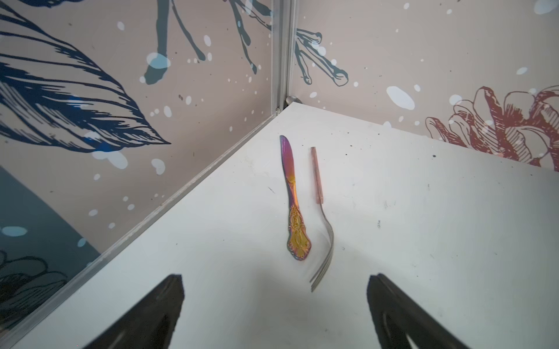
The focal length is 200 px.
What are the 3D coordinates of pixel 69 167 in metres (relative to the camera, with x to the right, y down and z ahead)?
(-0.227, -0.004, 0.214)

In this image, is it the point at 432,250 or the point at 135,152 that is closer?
the point at 432,250

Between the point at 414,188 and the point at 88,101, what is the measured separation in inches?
16.74

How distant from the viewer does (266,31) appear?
0.414 metres

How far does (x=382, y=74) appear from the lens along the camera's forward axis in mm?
412

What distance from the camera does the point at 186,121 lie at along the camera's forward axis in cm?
31.8

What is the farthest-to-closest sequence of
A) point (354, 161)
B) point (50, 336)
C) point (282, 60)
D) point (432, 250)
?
point (282, 60)
point (354, 161)
point (432, 250)
point (50, 336)

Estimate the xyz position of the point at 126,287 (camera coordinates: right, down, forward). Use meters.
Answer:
(-0.146, 0.107, 0.191)

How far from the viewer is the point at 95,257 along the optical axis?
0.260 m

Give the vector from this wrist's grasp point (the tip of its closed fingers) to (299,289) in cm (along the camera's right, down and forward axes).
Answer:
(2.3, 5.8, 9.6)

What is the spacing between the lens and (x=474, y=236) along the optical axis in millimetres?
236

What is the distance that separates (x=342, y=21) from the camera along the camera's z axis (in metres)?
0.400

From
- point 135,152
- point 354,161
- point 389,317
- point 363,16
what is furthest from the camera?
point 363,16

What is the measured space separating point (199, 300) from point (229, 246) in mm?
55

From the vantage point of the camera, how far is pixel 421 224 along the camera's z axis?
9.71 inches

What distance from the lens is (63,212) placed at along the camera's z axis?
221 millimetres

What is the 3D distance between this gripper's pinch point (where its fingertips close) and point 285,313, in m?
0.108

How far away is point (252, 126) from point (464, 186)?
1.345ft

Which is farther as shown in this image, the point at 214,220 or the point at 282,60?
the point at 282,60

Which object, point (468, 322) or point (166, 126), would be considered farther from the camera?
point (166, 126)

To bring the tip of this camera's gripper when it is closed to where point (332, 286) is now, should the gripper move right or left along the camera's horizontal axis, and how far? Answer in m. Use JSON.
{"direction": "right", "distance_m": 0.055}

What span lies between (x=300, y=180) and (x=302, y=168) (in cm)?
2.8

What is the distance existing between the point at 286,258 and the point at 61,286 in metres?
0.278

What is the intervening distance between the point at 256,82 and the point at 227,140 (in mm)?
142

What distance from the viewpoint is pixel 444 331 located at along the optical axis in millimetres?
61

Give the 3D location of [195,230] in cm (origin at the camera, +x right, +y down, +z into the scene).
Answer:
(-9.7, 6.7, 23.6)

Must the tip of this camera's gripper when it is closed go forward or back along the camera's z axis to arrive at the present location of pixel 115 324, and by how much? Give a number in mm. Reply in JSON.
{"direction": "back", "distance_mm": 30}
